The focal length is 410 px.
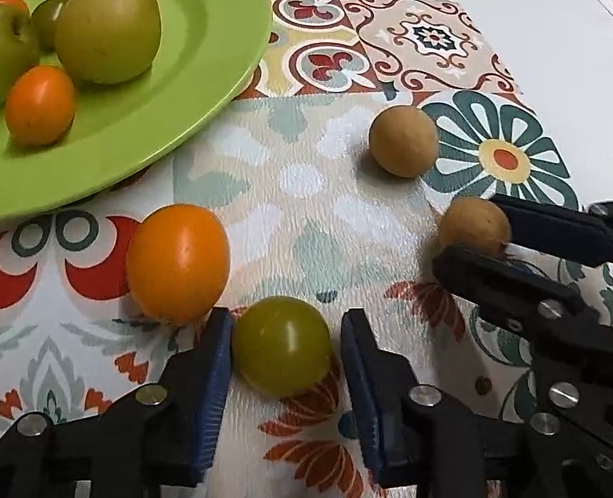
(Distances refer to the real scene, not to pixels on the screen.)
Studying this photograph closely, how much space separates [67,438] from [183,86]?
13.4cm

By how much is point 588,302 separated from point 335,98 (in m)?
0.15

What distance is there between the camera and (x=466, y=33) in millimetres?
217

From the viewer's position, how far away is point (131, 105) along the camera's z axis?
15.3 cm

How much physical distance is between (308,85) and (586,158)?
0.528ft

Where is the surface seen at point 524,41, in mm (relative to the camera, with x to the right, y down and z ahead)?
(155, -140, 227)

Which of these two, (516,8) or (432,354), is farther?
(516,8)

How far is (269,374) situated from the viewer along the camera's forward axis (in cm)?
10.6

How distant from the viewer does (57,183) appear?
0.12m

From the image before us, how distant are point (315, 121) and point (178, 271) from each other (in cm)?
9.5

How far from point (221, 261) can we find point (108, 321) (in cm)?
4.8

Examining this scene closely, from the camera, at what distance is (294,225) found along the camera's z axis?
0.15m

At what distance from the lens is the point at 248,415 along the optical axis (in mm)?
119

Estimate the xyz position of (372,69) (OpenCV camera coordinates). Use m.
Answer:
(0.034, -0.089, 0.188)

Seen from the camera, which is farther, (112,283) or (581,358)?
(112,283)

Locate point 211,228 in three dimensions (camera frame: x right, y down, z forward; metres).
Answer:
(-0.028, -0.006, 0.117)

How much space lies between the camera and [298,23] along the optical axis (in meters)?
0.20

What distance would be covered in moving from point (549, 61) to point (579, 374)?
9.24 inches

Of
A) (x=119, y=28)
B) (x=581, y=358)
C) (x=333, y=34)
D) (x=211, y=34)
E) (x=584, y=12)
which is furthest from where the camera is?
(x=584, y=12)

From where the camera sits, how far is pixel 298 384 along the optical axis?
109 millimetres

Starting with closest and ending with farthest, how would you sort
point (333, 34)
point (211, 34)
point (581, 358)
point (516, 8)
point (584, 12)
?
point (581, 358) < point (211, 34) < point (333, 34) < point (516, 8) < point (584, 12)

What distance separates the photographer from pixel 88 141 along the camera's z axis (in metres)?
0.14

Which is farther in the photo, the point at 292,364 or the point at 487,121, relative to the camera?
the point at 487,121
